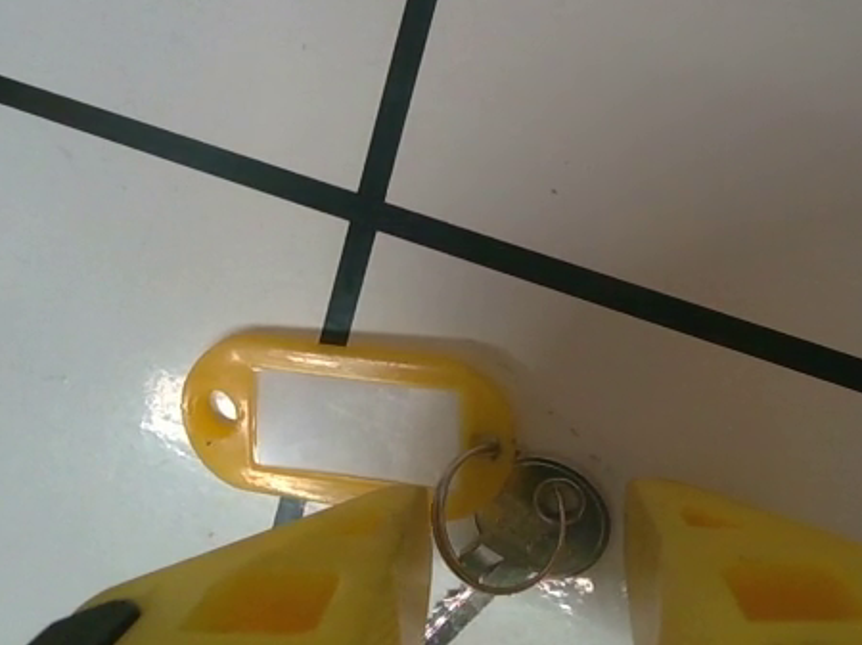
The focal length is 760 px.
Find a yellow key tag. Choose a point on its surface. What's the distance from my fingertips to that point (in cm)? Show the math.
Where the fingertips would meet: pixel (525, 522), depth ≈ 9.3 cm
Yellow key tag: pixel (351, 418), depth ≈ 10.3 cm
Ahead = object depth - fingertip depth = 10.3 - 9.3 = 1.0 cm
Right of the fingertips ≈ -2.4 cm
Down from the fingertips ≈ -1.0 cm
Straight-line distance = √(ahead² + right² + down²) = √(1.0² + (-2.4)² + (-1.0)²) = 2.8 cm
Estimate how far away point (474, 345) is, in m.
0.100
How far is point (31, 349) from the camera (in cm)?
11.4
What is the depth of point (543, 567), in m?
0.101
